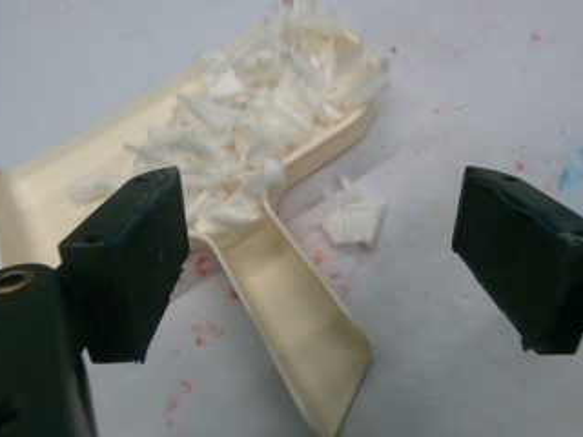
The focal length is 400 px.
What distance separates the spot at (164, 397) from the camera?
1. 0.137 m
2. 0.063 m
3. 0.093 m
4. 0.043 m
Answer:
1
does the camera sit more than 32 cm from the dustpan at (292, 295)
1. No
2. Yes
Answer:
1
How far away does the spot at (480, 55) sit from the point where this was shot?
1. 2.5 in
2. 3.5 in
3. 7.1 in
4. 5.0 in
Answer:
3
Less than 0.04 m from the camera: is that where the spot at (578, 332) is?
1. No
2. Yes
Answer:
1
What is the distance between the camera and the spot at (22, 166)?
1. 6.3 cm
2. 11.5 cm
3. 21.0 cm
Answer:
3
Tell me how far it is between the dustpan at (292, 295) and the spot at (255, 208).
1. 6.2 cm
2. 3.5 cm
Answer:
2
